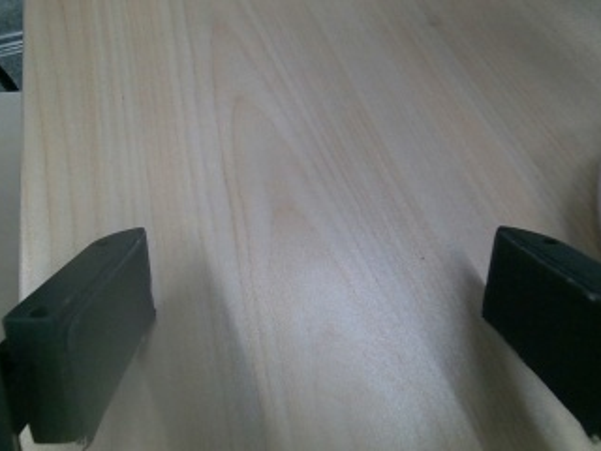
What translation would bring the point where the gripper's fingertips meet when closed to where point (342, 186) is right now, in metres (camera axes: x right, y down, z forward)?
(0.009, -0.018, 0.007)

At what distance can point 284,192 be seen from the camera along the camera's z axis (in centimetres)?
11.8

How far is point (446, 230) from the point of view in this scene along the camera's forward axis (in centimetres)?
11.4

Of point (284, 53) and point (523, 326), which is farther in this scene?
point (284, 53)

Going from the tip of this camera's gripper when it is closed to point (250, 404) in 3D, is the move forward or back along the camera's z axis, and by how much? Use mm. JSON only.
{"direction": "back", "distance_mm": 22}

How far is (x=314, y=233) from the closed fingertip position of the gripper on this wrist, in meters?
0.004

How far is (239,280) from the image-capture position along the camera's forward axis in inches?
4.13

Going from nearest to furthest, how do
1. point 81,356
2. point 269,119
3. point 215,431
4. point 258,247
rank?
point 81,356
point 215,431
point 258,247
point 269,119

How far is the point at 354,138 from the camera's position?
5.07 inches

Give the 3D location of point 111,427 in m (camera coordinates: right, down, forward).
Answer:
(-0.042, 0.045, 0.088)

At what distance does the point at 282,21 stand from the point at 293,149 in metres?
0.06

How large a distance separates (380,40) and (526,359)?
0.12 metres

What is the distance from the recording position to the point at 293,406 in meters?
0.09

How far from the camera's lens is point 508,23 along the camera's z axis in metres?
0.16

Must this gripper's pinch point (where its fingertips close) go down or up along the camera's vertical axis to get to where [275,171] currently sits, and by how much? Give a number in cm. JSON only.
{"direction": "up", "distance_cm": 2.2}

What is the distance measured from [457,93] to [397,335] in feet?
0.28

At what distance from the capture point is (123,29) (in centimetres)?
15.2

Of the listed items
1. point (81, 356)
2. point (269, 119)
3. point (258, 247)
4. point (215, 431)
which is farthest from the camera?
point (269, 119)

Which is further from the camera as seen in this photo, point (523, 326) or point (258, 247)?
point (258, 247)

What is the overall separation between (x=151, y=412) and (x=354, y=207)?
0.07 meters

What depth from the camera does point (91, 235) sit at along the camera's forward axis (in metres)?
0.11

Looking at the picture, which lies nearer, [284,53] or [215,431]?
[215,431]

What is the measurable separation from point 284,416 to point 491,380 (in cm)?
4.8

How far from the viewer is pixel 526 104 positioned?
13.7 centimetres

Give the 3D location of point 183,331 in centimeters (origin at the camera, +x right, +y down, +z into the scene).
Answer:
(-2.9, 2.6, 9.8)

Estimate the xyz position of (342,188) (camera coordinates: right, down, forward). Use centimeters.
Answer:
(1.2, -1.1, 12.0)

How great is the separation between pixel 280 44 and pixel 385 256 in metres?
0.09
